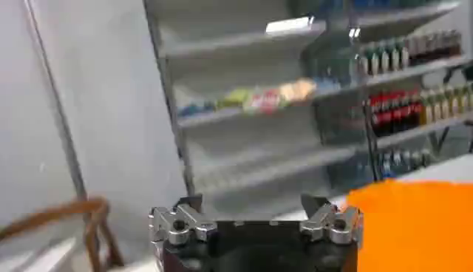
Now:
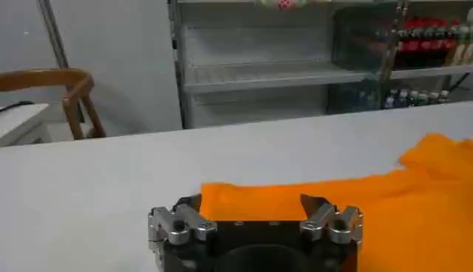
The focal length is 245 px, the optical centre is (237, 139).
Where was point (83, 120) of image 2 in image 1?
[99, 248]
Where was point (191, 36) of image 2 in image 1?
[194, 147]
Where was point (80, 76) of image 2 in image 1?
[97, 204]
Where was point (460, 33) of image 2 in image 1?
[422, 98]
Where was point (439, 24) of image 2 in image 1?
[402, 95]
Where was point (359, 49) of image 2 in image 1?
[342, 128]
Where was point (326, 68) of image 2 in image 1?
[318, 150]
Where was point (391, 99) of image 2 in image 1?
[388, 165]
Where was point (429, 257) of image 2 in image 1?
out of view
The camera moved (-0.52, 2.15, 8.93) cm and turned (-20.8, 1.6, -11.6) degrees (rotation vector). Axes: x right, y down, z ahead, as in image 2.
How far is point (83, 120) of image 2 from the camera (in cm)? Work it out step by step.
In image 1: (99, 248)
Lens distortion: small
Without the rotation = (99, 248) rotated by (20.8, -1.6, 11.6) degrees = (90, 126)
Shift in x = 90 - 83 = 7 px, too small to triangulate
Depth by eye ≈ 159.0 cm
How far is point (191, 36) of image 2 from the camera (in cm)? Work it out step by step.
In image 1: (194, 147)
Lens distortion: small
Without the rotation = (194, 147) rotated by (20.8, -1.6, 11.6) degrees = (193, 45)
Shift in y = 45 - 36 = 9 px, too small to triangulate
Depth by eye ≈ 133.0 cm
